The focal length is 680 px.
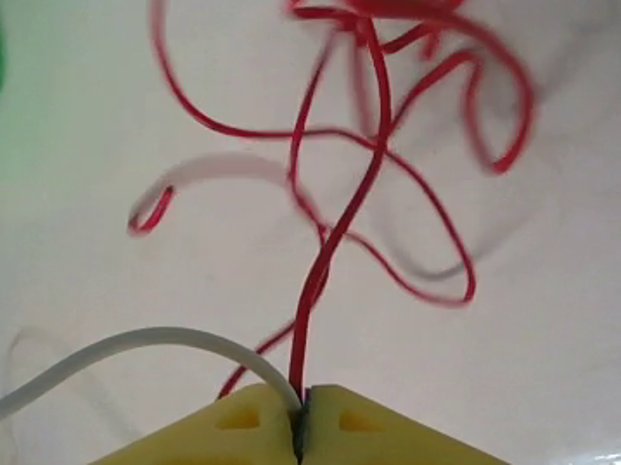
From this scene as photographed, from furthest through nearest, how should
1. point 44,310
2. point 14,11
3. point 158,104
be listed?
point 44,310
point 14,11
point 158,104

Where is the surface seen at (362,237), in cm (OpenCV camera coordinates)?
(1.5, 0.1, 19.8)

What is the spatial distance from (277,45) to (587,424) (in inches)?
5.14

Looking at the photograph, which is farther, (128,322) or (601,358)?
(128,322)

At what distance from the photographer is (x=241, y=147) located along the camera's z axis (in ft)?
0.732

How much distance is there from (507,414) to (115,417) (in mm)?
223

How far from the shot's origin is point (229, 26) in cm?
21.1

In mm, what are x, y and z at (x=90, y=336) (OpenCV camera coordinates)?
(-109, 51, 338)

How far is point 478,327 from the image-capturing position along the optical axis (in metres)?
0.179

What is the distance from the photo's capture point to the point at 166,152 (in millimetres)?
253

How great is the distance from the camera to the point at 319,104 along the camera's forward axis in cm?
19.5

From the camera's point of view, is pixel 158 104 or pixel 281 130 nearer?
pixel 281 130

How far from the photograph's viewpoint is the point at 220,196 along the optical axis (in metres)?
0.237

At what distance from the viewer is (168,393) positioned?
0.299 metres

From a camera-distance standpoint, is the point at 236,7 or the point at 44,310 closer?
the point at 236,7

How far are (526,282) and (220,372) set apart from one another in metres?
0.139

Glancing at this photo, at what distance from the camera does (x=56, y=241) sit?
33.6cm

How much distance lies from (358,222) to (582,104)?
72mm

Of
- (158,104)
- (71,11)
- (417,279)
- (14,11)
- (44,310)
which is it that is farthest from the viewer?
(44,310)

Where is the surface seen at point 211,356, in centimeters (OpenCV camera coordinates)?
(-3.9, 4.8, 26.9)

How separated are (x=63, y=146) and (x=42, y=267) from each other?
0.264 ft

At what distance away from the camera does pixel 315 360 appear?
22.7 centimetres

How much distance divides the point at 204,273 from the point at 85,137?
0.088m
